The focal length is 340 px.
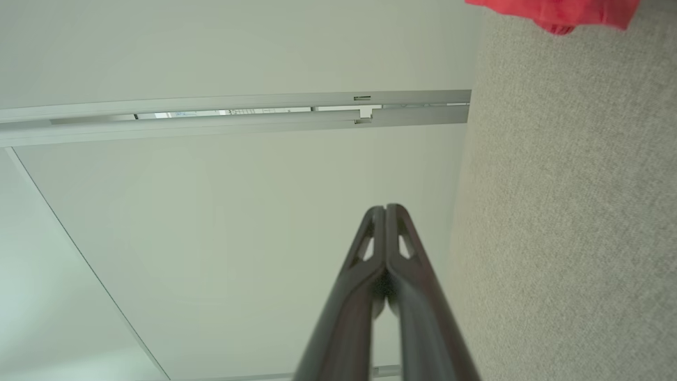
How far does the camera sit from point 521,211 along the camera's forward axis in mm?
244

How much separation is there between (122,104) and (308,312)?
718 mm

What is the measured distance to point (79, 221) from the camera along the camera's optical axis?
2.764 ft

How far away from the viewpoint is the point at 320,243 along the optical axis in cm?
89.3

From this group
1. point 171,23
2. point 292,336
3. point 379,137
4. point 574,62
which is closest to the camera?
point 574,62

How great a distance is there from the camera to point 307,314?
1052mm

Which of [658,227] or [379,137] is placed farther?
[379,137]

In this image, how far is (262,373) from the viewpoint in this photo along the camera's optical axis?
1227 millimetres

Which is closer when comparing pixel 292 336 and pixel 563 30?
pixel 563 30

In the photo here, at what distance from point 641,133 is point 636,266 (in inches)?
2.36

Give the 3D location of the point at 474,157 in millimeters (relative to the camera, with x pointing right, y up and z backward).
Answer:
(147, 35, -357)

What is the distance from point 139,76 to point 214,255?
0.449 meters

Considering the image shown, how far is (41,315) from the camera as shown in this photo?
101.4cm

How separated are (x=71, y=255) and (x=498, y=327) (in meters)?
0.994

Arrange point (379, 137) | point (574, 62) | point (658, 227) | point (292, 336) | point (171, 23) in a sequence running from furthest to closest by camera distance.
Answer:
point (292, 336)
point (379, 137)
point (171, 23)
point (574, 62)
point (658, 227)

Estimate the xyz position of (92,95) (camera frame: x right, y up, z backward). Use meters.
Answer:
(-0.458, 0.179, -0.680)

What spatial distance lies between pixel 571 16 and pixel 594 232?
0.112 metres

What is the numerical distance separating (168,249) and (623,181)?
3.068ft

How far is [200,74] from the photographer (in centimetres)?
66.3

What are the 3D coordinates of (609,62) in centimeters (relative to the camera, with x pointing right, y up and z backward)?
(13.1, 6.2, -15.1)

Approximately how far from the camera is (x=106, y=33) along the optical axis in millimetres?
621

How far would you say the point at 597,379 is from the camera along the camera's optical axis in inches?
6.56

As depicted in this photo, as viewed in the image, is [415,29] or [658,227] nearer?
[658,227]
